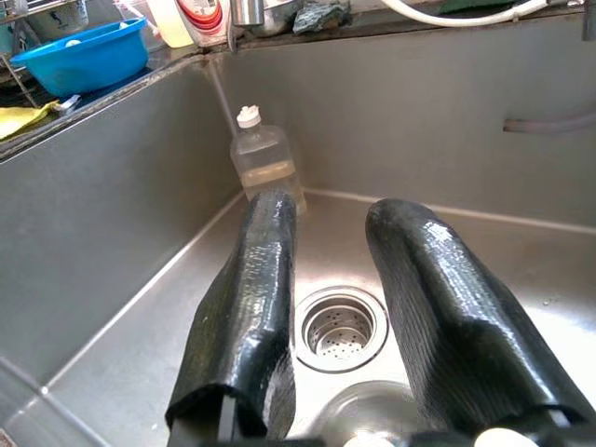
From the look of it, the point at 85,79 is 43.2 centimetres from the camera.
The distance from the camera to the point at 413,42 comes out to 35.7 centimetres.
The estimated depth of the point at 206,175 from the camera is 53.6 centimetres.
